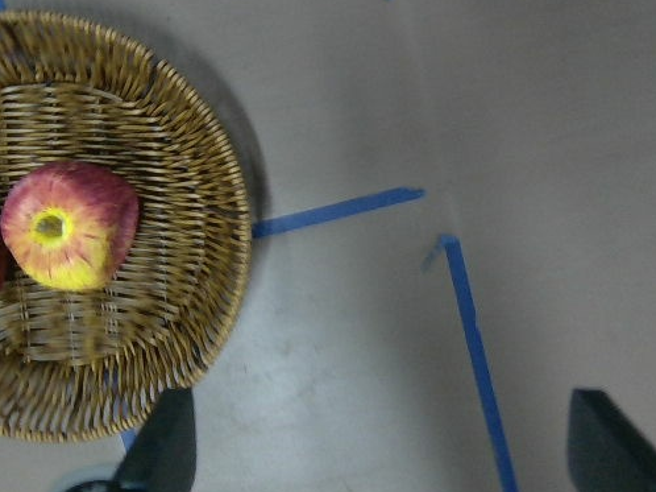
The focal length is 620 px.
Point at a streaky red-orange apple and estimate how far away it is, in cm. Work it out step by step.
Position in the image: (70, 216)
Opposite edges: (52, 286), (83, 163)
Span in the image = sqrt((83 - 52)^2 + (286 - 163)^2) = 127 px
True span ≈ 7.1 cm
Distance = focal length * true span / span in the image = 620 * 7.1 / 127 = 34.7 cm
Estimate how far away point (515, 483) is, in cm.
41.3
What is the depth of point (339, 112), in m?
0.38
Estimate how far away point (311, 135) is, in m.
0.39
